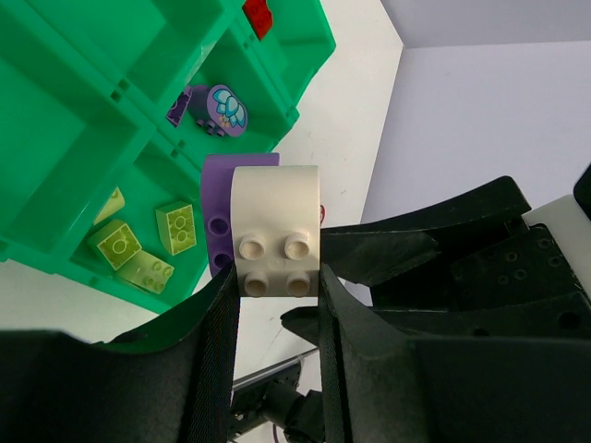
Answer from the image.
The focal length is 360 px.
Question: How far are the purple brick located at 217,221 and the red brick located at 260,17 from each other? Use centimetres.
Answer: Roughly 34.4 centimetres.

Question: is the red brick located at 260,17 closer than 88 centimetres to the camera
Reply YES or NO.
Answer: YES.

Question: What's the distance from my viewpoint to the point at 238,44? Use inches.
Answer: It's 12.3 inches away.

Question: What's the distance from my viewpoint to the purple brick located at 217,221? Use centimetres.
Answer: Roughly 14.3 centimetres from the viewpoint.

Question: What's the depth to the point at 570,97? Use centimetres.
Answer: Approximately 65.9 centimetres.

